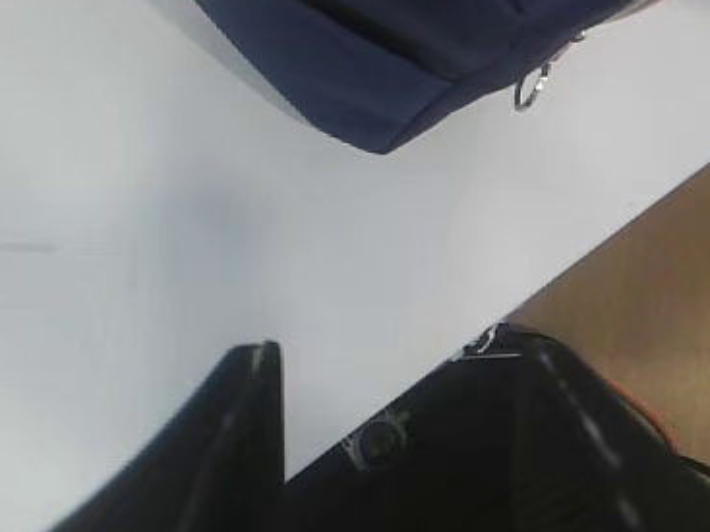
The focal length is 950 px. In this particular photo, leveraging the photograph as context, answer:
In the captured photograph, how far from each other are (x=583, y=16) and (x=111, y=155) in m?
0.206

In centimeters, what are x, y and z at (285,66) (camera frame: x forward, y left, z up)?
(34.8, 2.6, 7.4)

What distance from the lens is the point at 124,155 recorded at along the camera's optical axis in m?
0.382

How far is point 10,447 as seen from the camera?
1.183 feet

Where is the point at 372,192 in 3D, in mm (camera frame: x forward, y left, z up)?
(408, -7, 32)

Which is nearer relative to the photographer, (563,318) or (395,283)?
(395,283)

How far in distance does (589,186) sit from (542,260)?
41 millimetres

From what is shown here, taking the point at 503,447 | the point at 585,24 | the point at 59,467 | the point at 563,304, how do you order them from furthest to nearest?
the point at 563,304 > the point at 503,447 > the point at 59,467 > the point at 585,24

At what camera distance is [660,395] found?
131.4cm

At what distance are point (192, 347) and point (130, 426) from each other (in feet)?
0.120

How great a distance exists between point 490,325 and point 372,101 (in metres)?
0.133

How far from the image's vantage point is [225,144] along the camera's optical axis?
0.392m

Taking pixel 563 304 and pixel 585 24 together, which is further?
pixel 563 304

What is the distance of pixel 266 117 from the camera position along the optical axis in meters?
0.397

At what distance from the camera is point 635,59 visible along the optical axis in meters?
0.442

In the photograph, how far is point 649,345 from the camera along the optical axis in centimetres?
130.4

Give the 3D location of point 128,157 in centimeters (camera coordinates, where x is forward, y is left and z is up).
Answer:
(38.2, 9.0, 4.3)

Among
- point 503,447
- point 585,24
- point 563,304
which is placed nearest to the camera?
point 585,24

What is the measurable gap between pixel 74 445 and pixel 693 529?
32.0 cm

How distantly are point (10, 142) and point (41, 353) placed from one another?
0.081 m

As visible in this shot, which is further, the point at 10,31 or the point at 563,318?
the point at 563,318

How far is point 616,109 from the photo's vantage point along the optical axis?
1.443 feet

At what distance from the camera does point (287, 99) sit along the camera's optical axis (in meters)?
0.397
